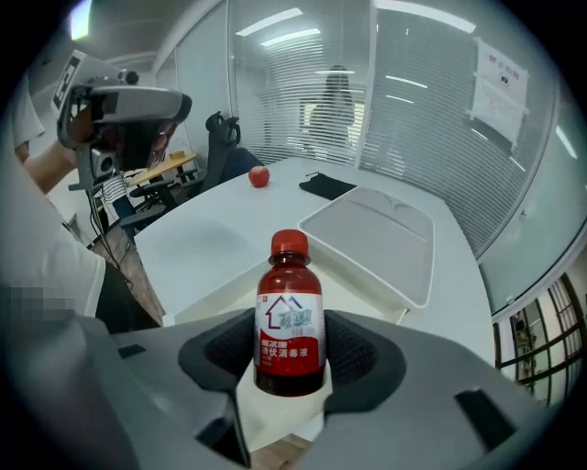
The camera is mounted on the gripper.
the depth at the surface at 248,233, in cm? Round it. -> about 30 cm
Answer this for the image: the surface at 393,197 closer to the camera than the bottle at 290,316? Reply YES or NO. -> NO
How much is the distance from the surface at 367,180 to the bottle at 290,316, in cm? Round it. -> about 69 cm
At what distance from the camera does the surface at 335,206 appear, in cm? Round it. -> about 24 cm
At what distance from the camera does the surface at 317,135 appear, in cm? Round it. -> about 72 cm
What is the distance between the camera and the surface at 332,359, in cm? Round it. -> about 7 cm
